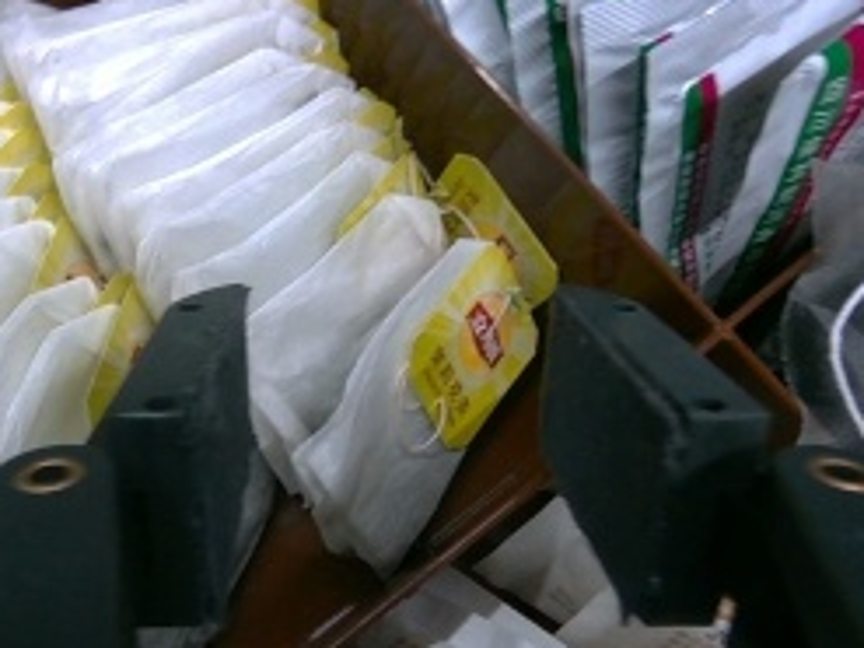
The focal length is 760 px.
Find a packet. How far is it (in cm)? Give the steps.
Pixel: (445, 355)
Opposite edges: (325, 540), (506, 265)
Size in pixels = √((506 − 325)² + (540 − 265)²) = 329 px
Physical size ≈ 5.9 cm
Distance = focal length × physical size / size in pixels = 760 × 5.9 / 329 = 13.6 cm
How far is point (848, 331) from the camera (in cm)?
10.6
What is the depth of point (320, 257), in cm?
13.3
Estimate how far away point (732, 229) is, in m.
0.133
